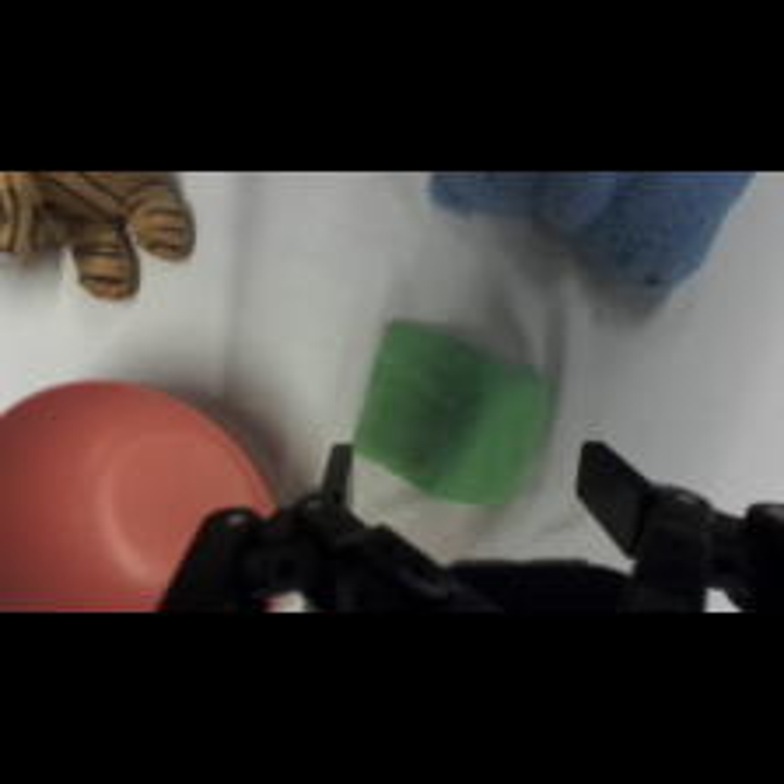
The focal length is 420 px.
- estimated 3D distance, the striped brown toy at pixel column 92, row 215 to the pink bowl at pixel column 103, row 488: 0.163 m
- object width the green block at pixel column 446, row 418: 0.089 m
- the striped brown toy at pixel column 92, row 215 z distance from camera: 0.233 m
